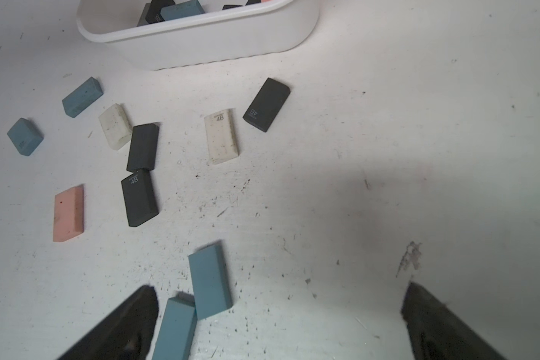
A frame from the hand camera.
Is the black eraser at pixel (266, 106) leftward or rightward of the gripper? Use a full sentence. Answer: Aligning the TCP with the black eraser at pixel (266, 106) requires a shift to the left.
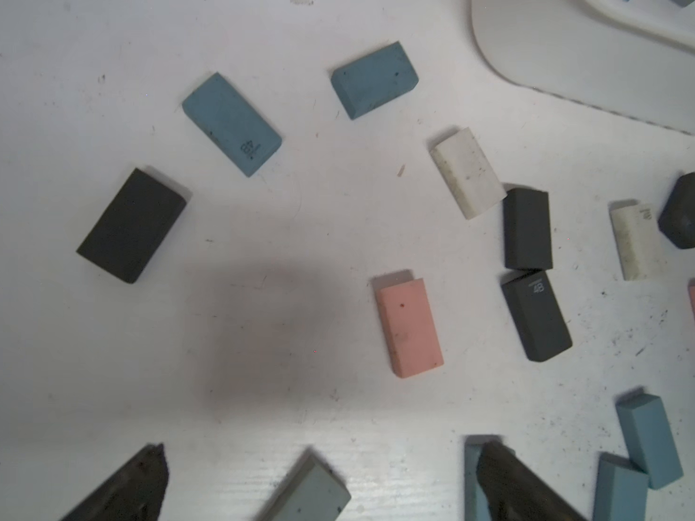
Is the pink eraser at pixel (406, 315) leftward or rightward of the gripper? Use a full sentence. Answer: Aligning the TCP with the pink eraser at pixel (406, 315) requires a shift to the right.
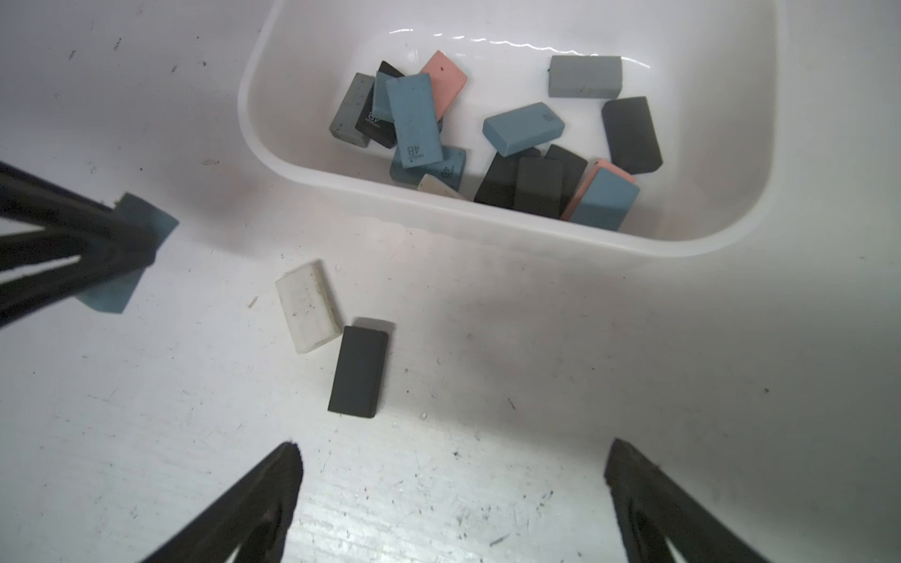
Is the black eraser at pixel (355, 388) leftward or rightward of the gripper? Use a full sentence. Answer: Aligning the TCP with the black eraser at pixel (355, 388) requires a shift to the left.
